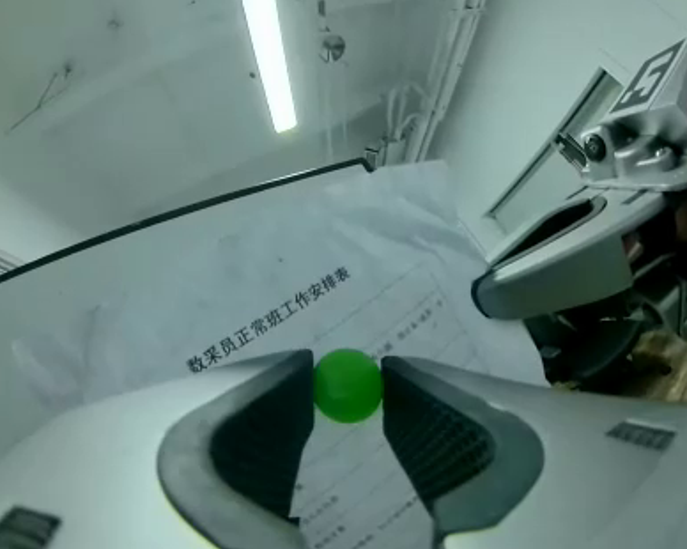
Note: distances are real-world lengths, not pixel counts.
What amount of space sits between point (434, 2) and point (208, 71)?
222.0 centimetres

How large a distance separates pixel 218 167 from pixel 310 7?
1901 mm

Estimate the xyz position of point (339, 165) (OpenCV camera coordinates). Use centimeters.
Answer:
(-1.2, -28.1, 65.0)

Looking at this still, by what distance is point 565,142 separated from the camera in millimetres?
1681

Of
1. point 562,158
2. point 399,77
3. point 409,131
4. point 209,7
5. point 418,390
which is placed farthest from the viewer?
point 409,131

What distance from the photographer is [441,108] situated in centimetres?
230.0

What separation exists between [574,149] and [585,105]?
38.3 centimetres

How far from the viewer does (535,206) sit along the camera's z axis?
2.34 meters

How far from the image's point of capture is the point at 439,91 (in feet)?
6.91

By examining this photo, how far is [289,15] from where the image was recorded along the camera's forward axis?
145.0cm

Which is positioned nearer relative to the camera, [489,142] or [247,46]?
[247,46]

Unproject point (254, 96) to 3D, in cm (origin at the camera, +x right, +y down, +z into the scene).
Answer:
(-86.4, -164.6, 208.9)

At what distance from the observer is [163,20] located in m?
1.12

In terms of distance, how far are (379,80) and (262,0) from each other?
5.971 ft

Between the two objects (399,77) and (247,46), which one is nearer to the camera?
(247,46)

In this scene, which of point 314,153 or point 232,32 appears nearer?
point 232,32

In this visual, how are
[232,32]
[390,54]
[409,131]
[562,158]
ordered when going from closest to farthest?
[232,32] < [562,158] < [390,54] < [409,131]

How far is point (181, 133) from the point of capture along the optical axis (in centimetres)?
206.8

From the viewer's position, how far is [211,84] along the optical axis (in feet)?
5.83

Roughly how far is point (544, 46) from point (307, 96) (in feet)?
7.18

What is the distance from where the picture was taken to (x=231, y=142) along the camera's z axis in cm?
245.6

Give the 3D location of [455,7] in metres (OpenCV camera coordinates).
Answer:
(0.863, -1.968, 1.303)

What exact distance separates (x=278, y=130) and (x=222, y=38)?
0.91 meters
